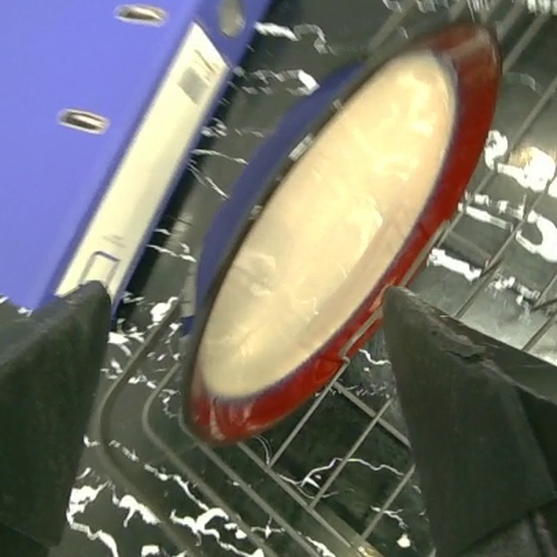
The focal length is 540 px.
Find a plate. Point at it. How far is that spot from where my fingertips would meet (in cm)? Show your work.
Where the fingertips would meet: at (248, 302), depth ≈ 14.9 cm
Plate: at (334, 210), depth ≈ 23.1 cm
Ahead = object depth - fingertip depth = 23.1 - 14.9 = 8.2 cm
Right of the fingertips ≈ 3.6 cm
Down from the fingertips ≈ -2.9 cm
Distance = sqrt(ahead^2 + right^2 + down^2) = sqrt(8.2^2 + 3.6^2 + (-2.9)^2) = 9.4 cm
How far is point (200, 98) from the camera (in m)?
0.364
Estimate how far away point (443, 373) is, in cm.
8.8
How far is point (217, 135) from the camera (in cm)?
38.7
